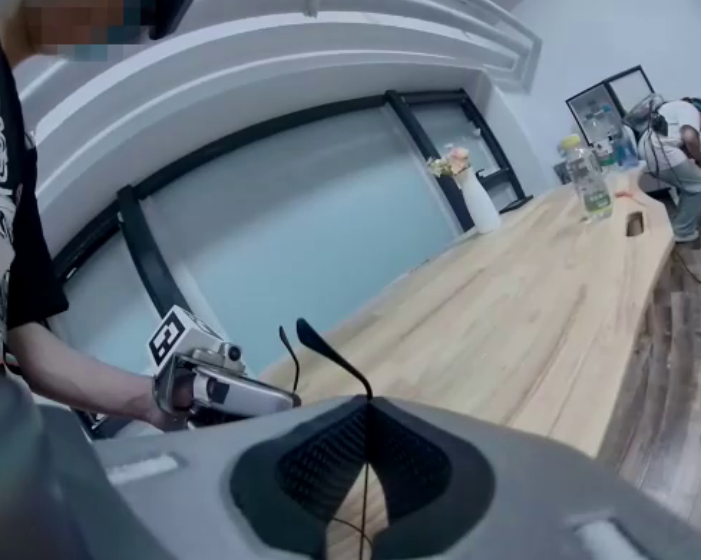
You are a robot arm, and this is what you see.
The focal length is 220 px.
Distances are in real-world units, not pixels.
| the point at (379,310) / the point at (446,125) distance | 79.7in |
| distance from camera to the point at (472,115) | 69.0in |
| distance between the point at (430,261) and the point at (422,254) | 23.6in |
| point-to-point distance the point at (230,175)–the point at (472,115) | 91.5in |
